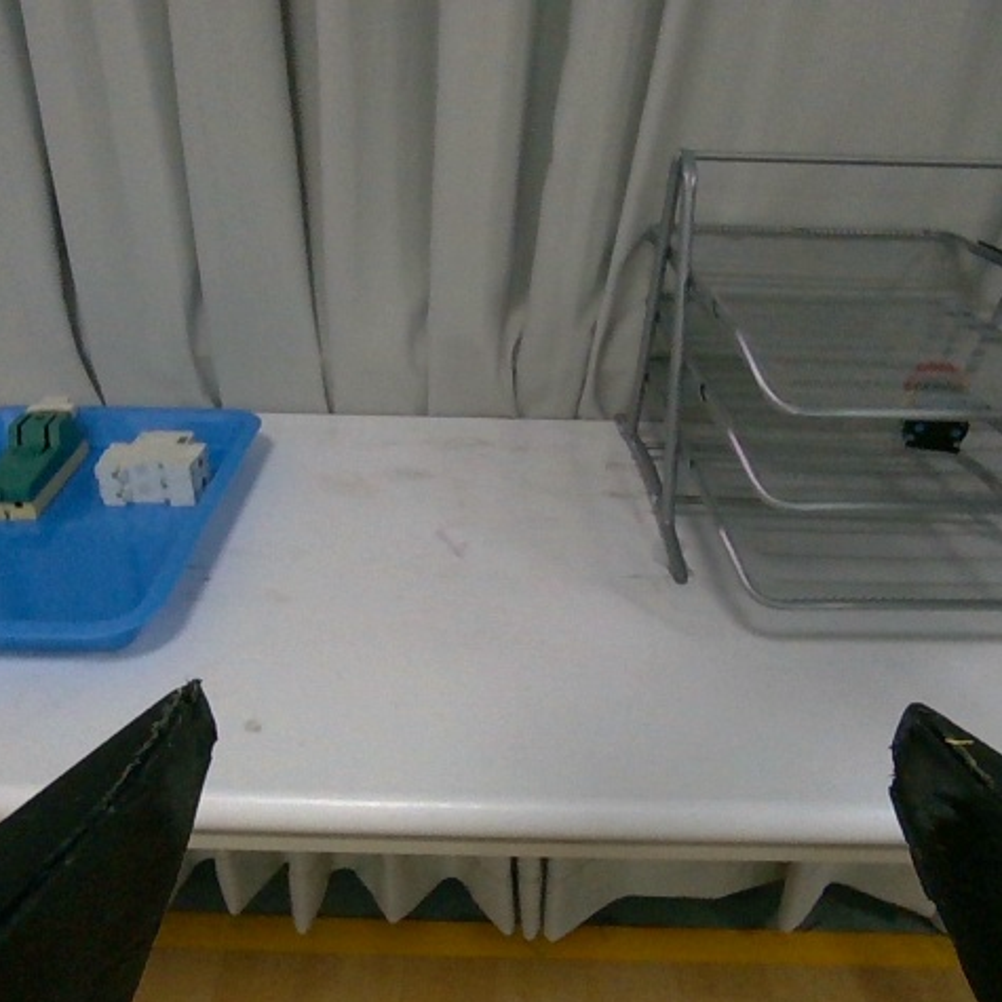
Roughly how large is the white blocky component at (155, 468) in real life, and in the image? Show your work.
Physical size ≈ 8.5 cm
Edge pixels: (95, 468), (209, 468)
Size in pixels = 209 − 95 = 114 px
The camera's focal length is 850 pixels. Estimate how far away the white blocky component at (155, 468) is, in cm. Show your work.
Depth = focal length × physical size / size in pixels = 850 × 8.5 / 114 = 63.4 cm
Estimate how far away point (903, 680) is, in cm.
50.0
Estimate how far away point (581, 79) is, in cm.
63.2
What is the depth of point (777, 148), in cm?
66.1
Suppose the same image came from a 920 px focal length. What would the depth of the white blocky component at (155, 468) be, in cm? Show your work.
Depth = focal length × physical size / size in pixels = 920 × 8.5 / 114 = 68.6 cm
